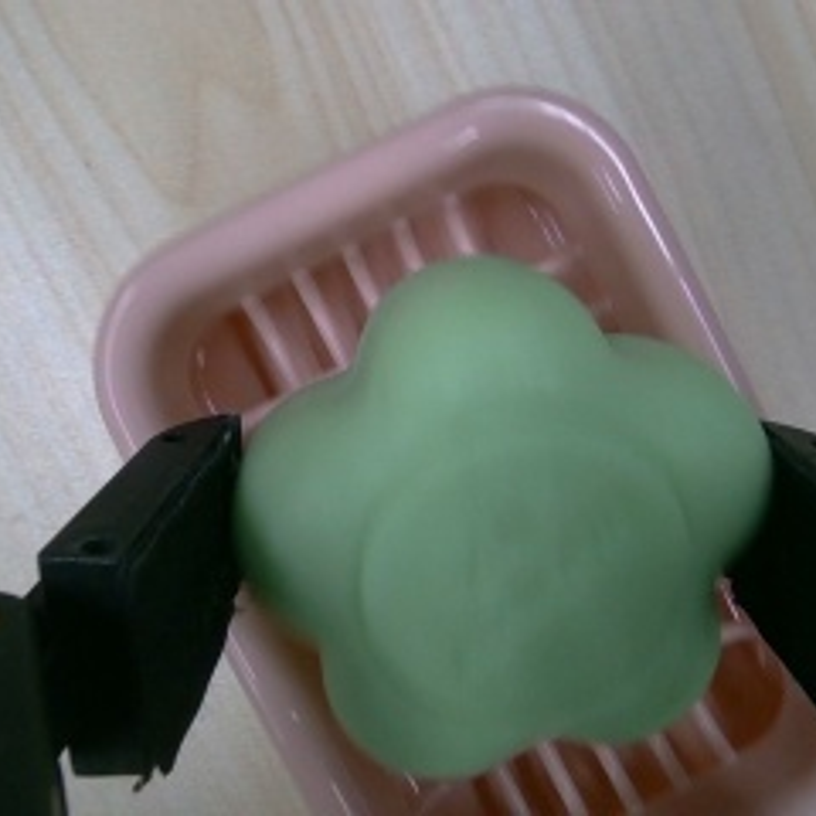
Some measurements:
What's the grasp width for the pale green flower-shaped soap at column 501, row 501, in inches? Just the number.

2.0

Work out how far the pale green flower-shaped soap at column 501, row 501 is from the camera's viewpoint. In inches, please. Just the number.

2.6

